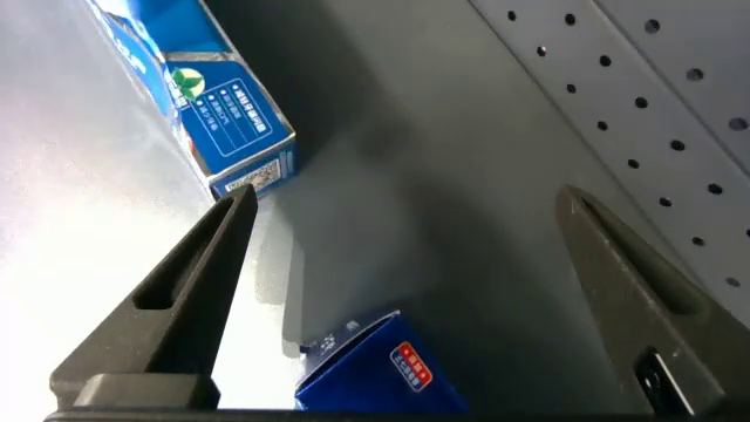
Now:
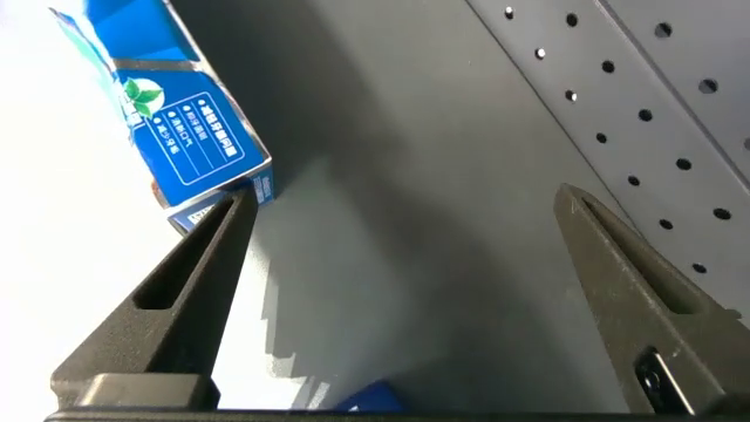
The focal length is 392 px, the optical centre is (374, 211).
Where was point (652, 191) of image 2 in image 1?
[650, 172]
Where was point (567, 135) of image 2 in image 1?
[571, 123]
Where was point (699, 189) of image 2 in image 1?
[692, 168]
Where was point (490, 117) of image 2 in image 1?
[497, 106]
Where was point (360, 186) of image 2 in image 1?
[376, 165]
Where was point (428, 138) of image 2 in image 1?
[439, 124]
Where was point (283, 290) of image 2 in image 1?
[304, 254]
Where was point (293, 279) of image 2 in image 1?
[314, 245]
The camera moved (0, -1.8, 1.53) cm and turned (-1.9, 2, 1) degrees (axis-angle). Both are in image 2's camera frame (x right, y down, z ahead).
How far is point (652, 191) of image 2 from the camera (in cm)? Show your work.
Match in image 1: (650, 172)
Lens distortion: small
With the camera's turn undone = (650, 172) rotated by (1.9, -2, -1) degrees = (630, 155)
Shift in y = 155 - 191 = -36 px
Pixels from centre = 155 - 211 = -56 px
Depth = (focal length · move down - pixels from centre · move ahead) / shift = (392 · (-1.8) - (-56) · 1.53) / (-36) = (-705.6 - (-85.68)) / (-36) = -619.92 / (-36) = 17.2 cm
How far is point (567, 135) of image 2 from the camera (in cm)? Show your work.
Match in image 1: (571, 123)
Lens distortion: small
With the camera's turn undone = (571, 123) rotated by (1.9, -2, -1) degrees = (554, 108)
Shift in y = 108 - 135 = -27 px
Pixels from centre = 108 - 211 = -103 px
Depth = (focal length · move down - pixels from centre · move ahead) / shift = (392 · (-1.8) - (-103) · 1.53) / (-27) = (-705.6 - (-157.59)) / (-27) = -548.01 / (-27) = 20.3 cm
